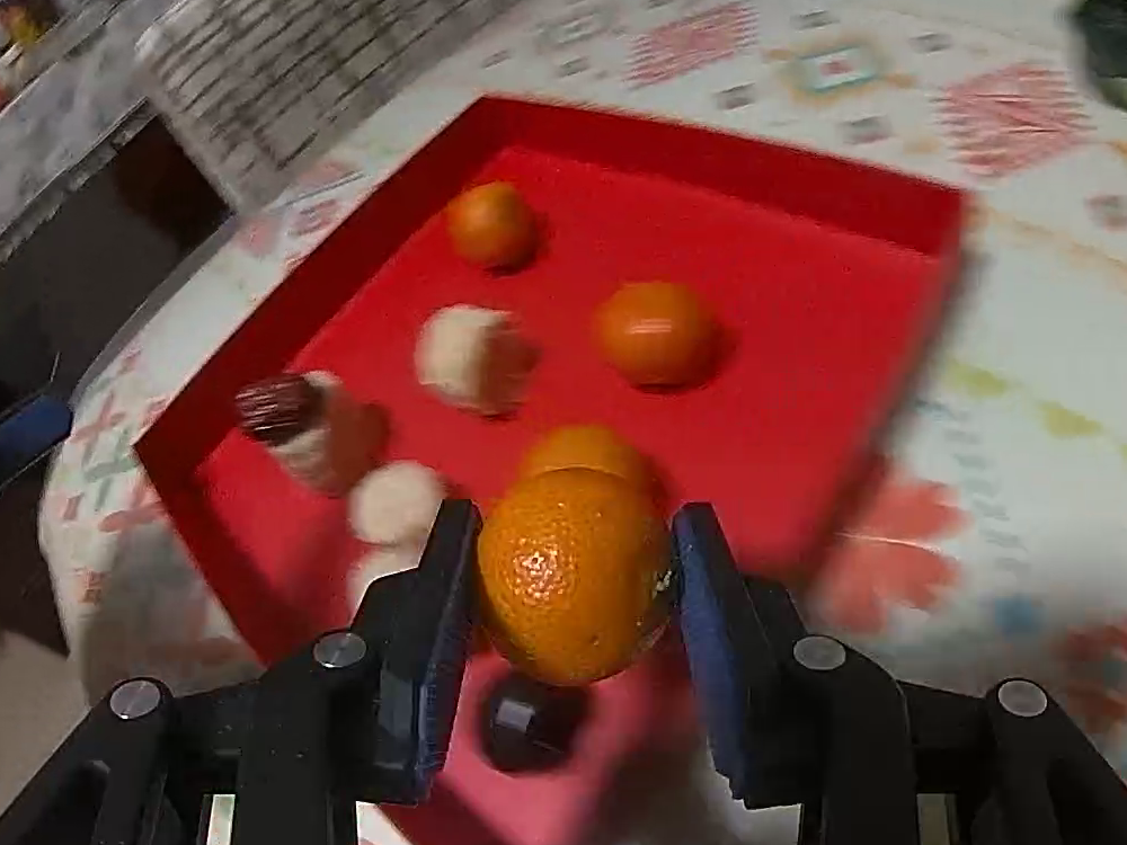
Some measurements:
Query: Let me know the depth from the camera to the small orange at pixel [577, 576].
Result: 97 mm.
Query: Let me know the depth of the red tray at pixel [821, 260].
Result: 231 mm.
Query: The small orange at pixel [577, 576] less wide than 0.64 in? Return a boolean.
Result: False
